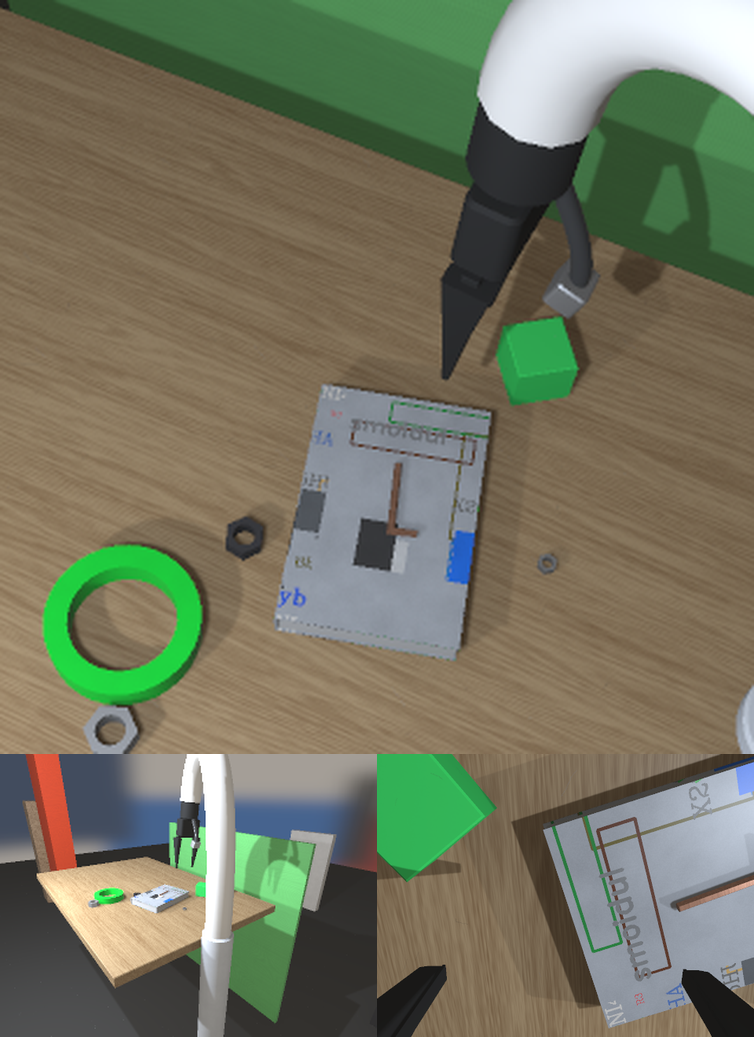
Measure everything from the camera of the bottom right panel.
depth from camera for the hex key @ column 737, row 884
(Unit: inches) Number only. 7.4
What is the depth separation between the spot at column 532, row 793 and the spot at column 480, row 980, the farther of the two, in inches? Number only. 1.4
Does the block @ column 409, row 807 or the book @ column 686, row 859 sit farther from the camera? book
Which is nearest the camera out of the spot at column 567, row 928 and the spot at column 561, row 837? spot at column 561, row 837
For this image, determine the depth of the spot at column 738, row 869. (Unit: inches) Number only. 7.5
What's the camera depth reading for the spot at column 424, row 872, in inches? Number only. 8.0
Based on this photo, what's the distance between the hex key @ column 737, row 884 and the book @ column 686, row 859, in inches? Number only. 1.2
